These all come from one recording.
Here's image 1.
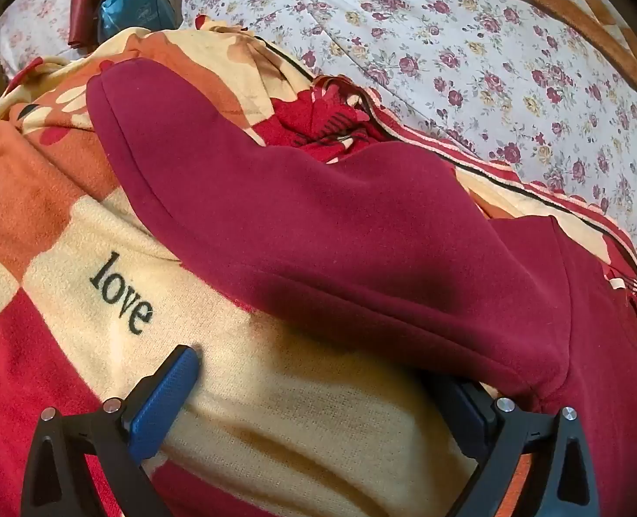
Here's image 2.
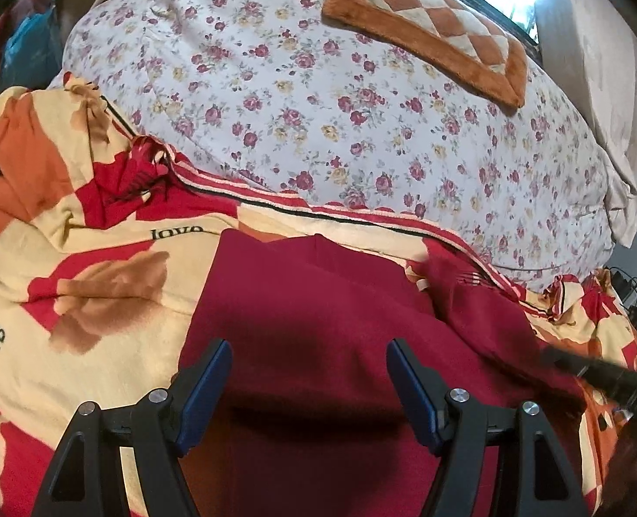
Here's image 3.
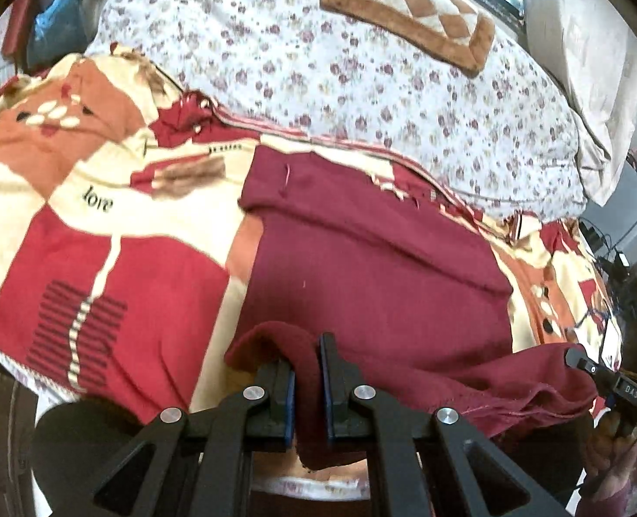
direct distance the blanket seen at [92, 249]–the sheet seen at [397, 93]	59.1 cm.
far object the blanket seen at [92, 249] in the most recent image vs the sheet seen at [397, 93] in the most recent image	The sheet.
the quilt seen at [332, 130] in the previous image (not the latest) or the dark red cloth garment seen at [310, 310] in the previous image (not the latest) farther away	The quilt.
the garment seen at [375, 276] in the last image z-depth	28.4 cm.
